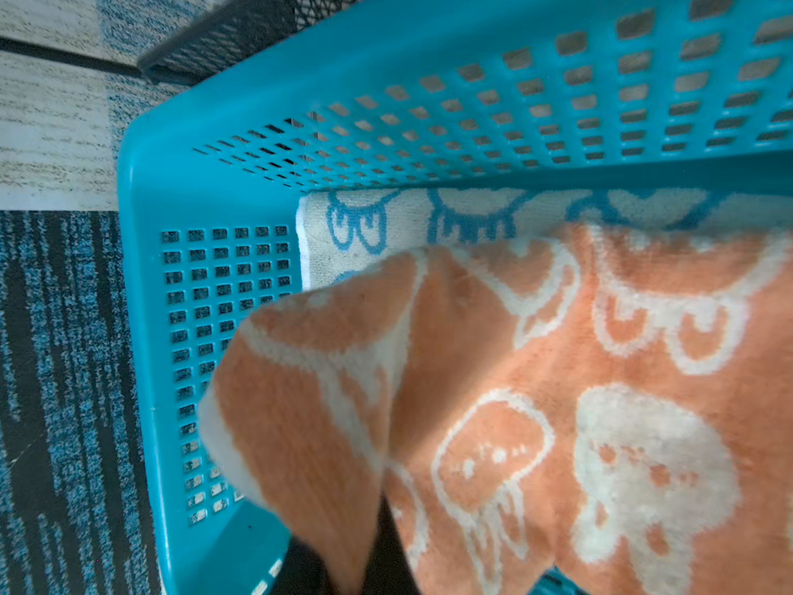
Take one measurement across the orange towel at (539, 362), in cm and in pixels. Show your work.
Physical size ≈ 10.7 cm
Opposite edges: (539, 236), (539, 577)
Size in the image = 577 - 236 = 341 px
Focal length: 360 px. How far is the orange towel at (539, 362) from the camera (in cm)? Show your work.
Distance from the camera = focal length * physical size / size in the image = 360 * 10.7 / 341 = 11.3 cm
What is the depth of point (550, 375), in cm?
11.7
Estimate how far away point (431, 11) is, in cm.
7.6
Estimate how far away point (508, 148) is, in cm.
12.7
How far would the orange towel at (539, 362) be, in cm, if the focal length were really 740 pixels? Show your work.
Distance from the camera = focal length * physical size / size in the image = 740 * 10.7 / 341 = 23.2 cm
